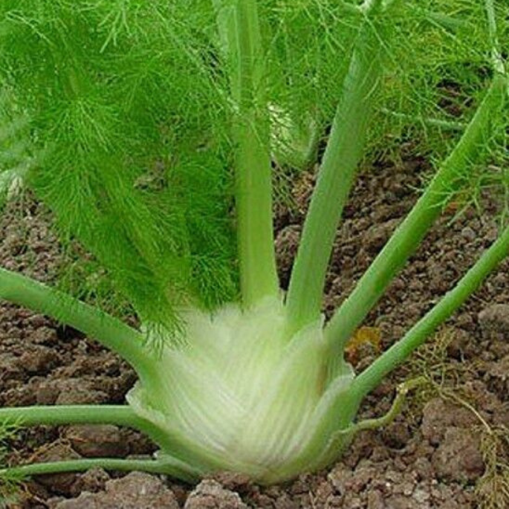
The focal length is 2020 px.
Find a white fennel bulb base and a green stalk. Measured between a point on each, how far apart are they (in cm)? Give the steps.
White fennel bulb base: pixel (247, 396), depth ≈ 96.3 cm
Green stalk: pixel (246, 113), depth ≈ 93.9 cm
Difference across the image ≈ 13.5 cm
Depth difference = 96.3 - 93.9 = 2.4 cm
Distance = √(difference across the image² + depth difference²) = √(13.5² + 2.4²) = 13.7 cm
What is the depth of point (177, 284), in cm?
97.9
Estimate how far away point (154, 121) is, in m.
0.963
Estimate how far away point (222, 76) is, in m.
0.954
